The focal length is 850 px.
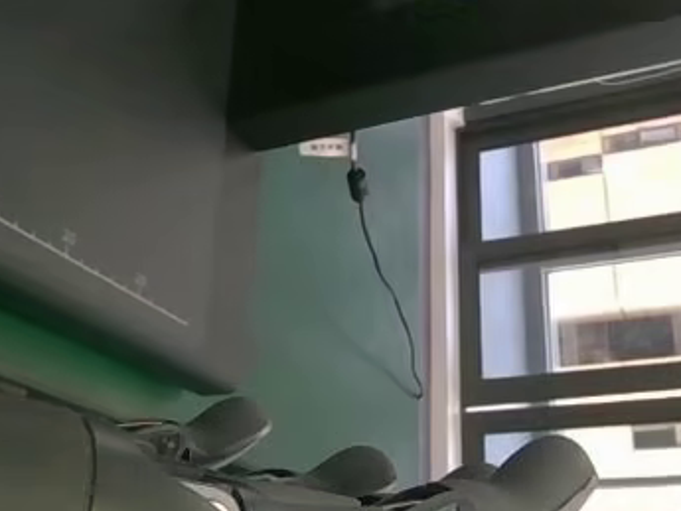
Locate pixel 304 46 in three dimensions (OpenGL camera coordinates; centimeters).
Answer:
(-1.8, 11.1, -45.0)

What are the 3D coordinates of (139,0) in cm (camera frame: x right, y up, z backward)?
(-9.2, 11.7, -39.0)

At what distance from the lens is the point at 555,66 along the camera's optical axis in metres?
0.395

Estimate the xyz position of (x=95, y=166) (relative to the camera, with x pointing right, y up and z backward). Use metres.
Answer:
(-0.100, 0.036, -0.351)

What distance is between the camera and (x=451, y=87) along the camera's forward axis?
1.367ft

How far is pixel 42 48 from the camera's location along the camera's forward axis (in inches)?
12.95

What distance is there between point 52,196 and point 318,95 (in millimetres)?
159

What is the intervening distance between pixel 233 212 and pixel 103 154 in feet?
0.342

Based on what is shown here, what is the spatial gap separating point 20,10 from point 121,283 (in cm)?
11.3

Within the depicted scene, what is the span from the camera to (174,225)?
1.302 ft

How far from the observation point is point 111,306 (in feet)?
1.149

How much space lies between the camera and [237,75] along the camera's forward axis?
0.459m

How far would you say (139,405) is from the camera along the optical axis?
39.9 centimetres

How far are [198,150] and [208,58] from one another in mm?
53

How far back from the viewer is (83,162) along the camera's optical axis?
1.129ft

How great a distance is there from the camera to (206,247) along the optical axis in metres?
0.418
